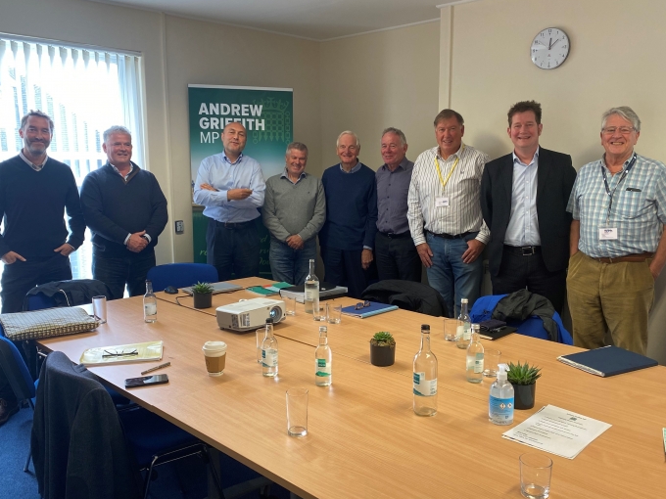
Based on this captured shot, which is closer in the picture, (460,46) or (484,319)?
(484,319)

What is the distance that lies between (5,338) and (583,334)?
3359mm

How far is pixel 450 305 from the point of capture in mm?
4772

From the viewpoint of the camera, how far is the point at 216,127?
5654 millimetres

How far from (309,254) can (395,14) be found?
2.38 meters

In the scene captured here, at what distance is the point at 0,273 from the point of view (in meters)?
4.56

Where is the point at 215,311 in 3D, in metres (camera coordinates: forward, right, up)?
(3.05, -0.62, -0.33)

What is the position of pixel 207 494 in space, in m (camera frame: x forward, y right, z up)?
(2.98, -0.65, -1.27)

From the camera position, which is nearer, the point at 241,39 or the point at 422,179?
the point at 422,179

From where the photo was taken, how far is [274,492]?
2915 millimetres

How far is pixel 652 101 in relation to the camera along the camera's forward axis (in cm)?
390

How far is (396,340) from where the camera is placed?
105 inches

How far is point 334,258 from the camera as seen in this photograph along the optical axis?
532cm

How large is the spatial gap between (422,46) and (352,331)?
12.2ft

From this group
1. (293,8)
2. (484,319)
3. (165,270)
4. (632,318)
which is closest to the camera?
(484,319)

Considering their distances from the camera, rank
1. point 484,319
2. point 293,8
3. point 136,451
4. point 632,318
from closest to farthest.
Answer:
point 136,451 → point 484,319 → point 632,318 → point 293,8

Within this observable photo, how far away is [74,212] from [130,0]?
189 cm

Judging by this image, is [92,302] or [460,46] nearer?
[92,302]

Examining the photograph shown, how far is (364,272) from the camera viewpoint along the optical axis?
5254 millimetres

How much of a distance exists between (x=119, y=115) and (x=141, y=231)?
1208 mm

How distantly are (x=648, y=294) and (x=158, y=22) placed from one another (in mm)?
4610

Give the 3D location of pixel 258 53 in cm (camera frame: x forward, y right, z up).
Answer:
(605, -78, 205)

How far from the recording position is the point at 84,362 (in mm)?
2446
